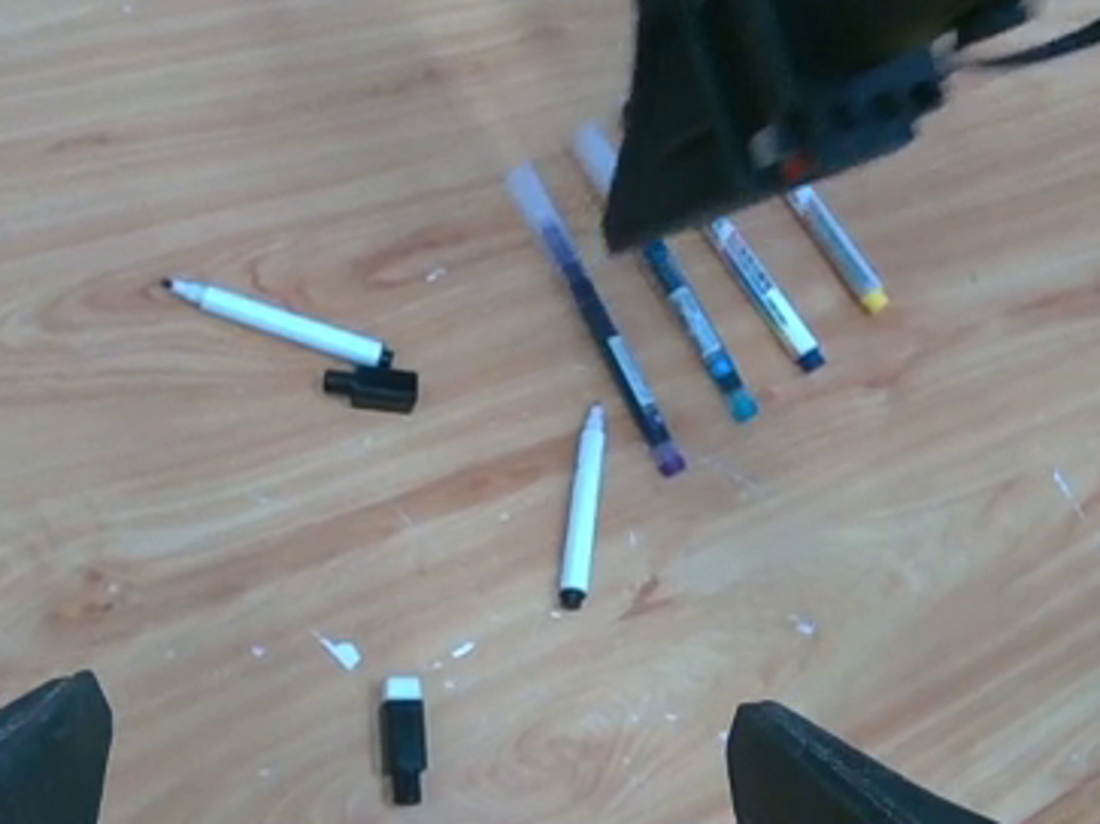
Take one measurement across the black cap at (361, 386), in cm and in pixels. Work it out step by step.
Real span ≈ 3.4 cm
Endpoints: (322, 382), (415, 392)
Span in pixels = √((415 - 322)² + (392 - 382)²) = 94 px
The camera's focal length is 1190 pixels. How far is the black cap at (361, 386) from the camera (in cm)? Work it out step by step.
Distance = focal length · real span / span in pixels = 1190 · 3.4 / 94 = 43.0 cm
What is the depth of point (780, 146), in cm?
32.2
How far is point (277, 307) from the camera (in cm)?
43.6
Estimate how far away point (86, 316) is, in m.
0.414
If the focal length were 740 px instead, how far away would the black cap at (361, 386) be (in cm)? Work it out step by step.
Distance = focal length · real span / span in pixels = 740 · 3.4 / 94 = 26.8 cm
